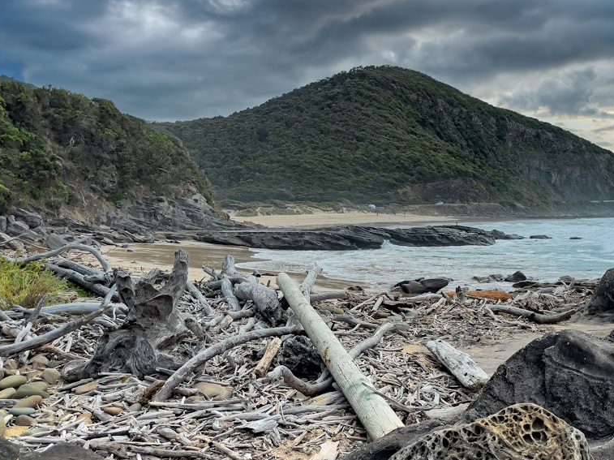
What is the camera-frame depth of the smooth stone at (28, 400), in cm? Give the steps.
Opposite edges: (14, 405), (42, 399)
Actual size parallel to the image plane ~ 20.1 cm
Size in pixels = sqrt((42 - 14)**2 + (405 - 399)**2) = 29 px
Focal length ~ 570 px
Depth = focal length * actual size / size in pixels = 570 * 20.1 / 29 = 395.1 cm
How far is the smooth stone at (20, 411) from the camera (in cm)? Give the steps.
Opposite edges: (8, 411), (35, 411)
Actual size parallel to the image plane ~ 18.4 cm
Size in pixels = 35 - 8 = 27 px
Depth = focal length * actual size / size in pixels = 570 * 18.4 / 27 = 388.4 cm
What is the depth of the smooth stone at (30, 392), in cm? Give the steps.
Opposite edges: (13, 395), (48, 393)
Actual size parallel to the image plane ~ 26.4 cm
Size in pixels = sqrt((48 - 13)**2 + (395 - 393)**2) = 35 px
Depth = focal length * actual size / size in pixels = 570 * 26.4 / 35 = 429.9 cm
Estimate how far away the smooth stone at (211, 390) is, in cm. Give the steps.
Opposite edges: (195, 388), (232, 394)
Actual size parallel to the image plane ~ 30.0 cm
Size in pixels = sqrt((232 - 195)**2 + (394 - 388)**2) = 37 px
Depth = focal length * actual size / size in pixels = 570 * 30.0 / 37 = 462.2 cm
